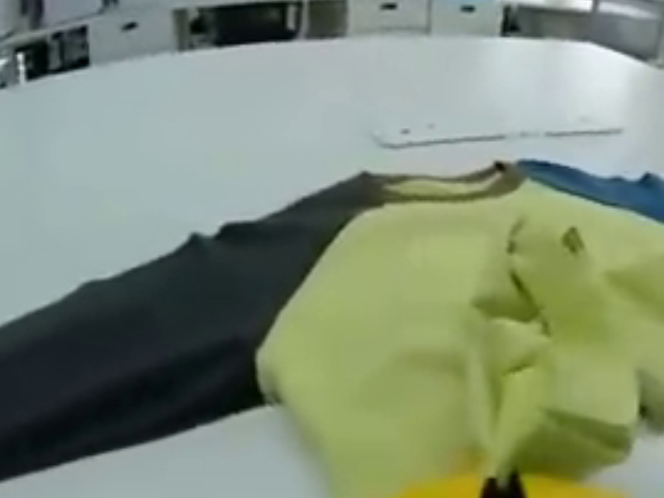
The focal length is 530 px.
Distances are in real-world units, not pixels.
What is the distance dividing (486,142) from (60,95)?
682 millimetres

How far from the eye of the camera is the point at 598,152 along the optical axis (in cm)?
46.9

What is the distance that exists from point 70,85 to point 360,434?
86.0cm

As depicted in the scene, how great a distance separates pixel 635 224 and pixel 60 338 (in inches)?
15.17

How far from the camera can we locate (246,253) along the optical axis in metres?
0.32

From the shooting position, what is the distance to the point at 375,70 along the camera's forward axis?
0.75 meters

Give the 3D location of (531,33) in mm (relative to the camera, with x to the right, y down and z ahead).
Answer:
(1232, -1439, 3044)

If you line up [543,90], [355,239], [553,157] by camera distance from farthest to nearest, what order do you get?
[543,90] → [553,157] → [355,239]

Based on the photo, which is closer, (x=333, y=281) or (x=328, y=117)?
(x=333, y=281)

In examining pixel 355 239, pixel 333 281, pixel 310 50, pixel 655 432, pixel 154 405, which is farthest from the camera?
pixel 310 50

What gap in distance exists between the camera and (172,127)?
55.9 centimetres

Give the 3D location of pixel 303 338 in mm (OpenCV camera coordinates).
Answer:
(-15, 42, 250)

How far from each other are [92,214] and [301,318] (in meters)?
0.23

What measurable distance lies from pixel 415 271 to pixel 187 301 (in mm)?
131

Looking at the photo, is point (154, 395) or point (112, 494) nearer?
point (112, 494)

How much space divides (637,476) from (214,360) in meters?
0.19

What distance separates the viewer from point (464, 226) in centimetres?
33.2

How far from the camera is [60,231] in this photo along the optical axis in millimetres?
373

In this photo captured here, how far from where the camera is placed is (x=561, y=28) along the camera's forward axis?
2.85 metres

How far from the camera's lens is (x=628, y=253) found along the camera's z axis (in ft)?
0.95

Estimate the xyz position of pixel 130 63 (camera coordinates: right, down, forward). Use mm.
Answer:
(-411, -343, 914)

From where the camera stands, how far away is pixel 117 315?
0.28 metres

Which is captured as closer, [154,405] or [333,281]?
[154,405]
